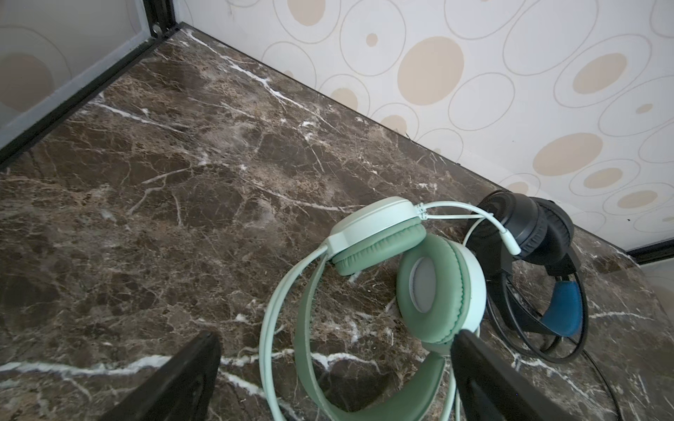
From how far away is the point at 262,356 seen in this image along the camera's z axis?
19.3 cm

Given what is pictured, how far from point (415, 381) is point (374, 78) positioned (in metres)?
0.421

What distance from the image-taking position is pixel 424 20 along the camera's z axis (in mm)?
348

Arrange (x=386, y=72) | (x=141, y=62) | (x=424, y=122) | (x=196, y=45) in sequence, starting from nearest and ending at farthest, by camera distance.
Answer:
(x=141, y=62), (x=196, y=45), (x=386, y=72), (x=424, y=122)

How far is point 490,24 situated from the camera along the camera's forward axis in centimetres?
33.8

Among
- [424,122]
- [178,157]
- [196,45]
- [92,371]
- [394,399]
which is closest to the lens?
[92,371]

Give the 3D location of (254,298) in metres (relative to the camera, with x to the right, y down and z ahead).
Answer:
(-0.078, 0.080, 0.230)

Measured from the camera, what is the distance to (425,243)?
25.3 centimetres

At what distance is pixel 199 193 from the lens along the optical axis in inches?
10.09

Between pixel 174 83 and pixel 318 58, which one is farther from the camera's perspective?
pixel 318 58

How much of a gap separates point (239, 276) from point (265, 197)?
9.2cm

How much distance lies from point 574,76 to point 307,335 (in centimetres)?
52.6

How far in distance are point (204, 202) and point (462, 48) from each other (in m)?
0.424

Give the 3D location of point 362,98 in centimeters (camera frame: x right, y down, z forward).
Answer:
(5.3, -20.0, 45.0)

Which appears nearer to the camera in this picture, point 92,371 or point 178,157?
point 92,371

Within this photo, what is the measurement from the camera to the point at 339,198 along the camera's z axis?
32.7cm

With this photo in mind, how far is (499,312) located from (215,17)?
2.023 ft

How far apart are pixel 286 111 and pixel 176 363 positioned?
349 mm

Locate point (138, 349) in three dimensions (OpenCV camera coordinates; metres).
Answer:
(-0.152, 0.101, 0.183)

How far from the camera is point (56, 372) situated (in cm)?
16.3

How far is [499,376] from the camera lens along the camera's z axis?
2.58 inches

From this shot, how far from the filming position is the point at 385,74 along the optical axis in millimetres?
412

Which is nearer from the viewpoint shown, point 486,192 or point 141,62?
point 141,62
